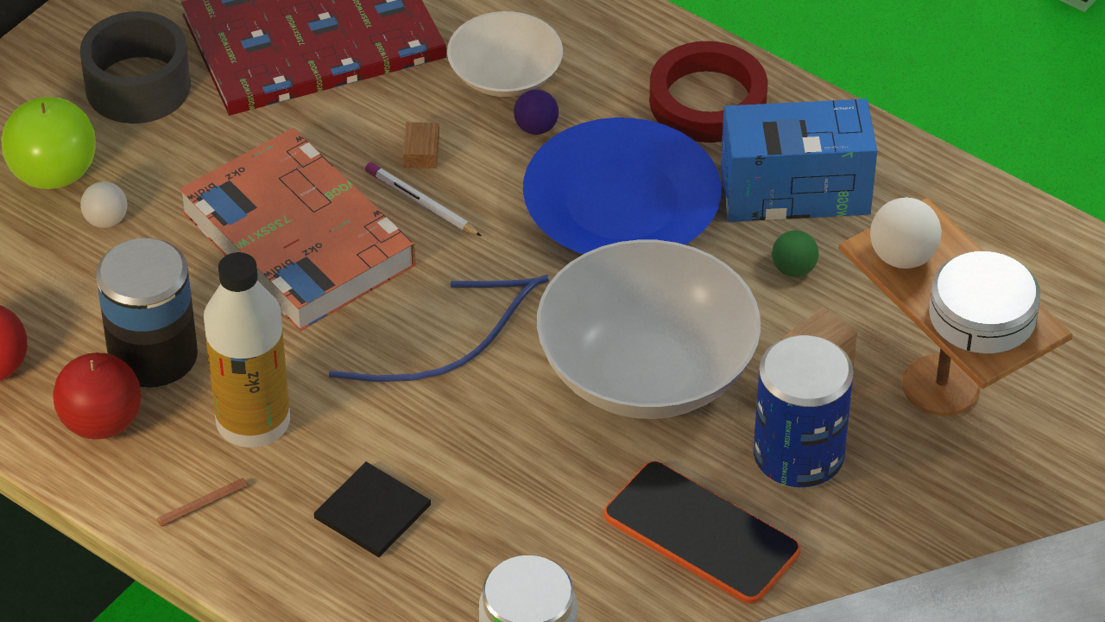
* **the ball at pixel x=104, y=205 depth:** 2.8 m
* **the spot at x=71, y=274 depth:** 2.8 m
* **lens-to-book at pixel x=299, y=227 distance:** 2.8 m
* **Distance (the box at pixel x=798, y=160, the can at pixel x=148, y=310):** 0.6 m
* **camera depth of the box at pixel x=798, y=160:** 2.8 m
* **the can at pixel x=148, y=310 depth (from camera):** 2.7 m
* **the spot at x=80, y=168 depth from viewpoint:** 2.9 m
